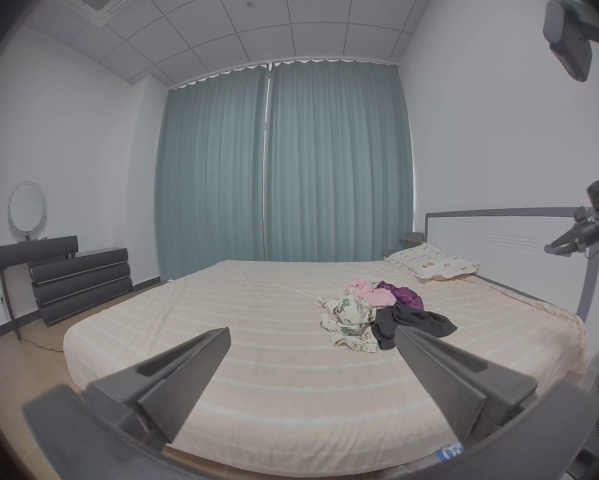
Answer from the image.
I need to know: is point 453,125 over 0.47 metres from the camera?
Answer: yes
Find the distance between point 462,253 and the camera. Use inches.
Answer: It's roughly 39.2 inches from the lens.
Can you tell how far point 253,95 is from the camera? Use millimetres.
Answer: Its depth is about 1855 millimetres.
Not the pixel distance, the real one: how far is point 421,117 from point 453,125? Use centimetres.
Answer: approx 57.1 centimetres
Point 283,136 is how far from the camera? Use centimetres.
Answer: It's roughly 187.7 centimetres from the lens.
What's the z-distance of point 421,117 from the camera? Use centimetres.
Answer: About 141.9 centimetres.
